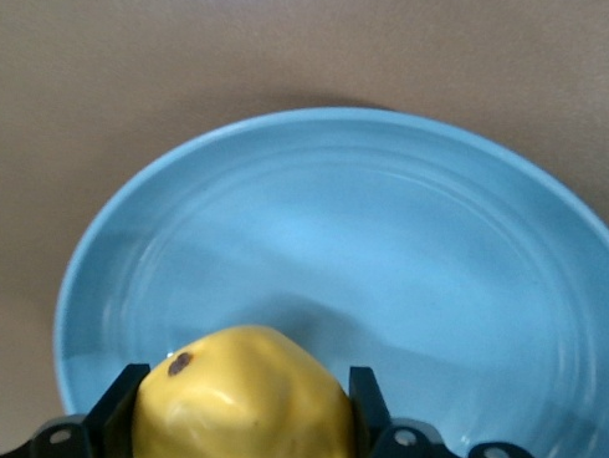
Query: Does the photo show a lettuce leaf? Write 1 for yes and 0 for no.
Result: 0
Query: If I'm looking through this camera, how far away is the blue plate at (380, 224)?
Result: roughly 0.161 meters
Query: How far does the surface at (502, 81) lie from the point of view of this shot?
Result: roughly 0.148 meters
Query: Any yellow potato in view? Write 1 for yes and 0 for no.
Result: 1
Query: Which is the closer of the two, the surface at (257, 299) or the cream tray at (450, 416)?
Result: no cream tray visible
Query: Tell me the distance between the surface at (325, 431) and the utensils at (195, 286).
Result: can't see any utensils
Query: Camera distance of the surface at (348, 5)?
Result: roughly 0.145 meters
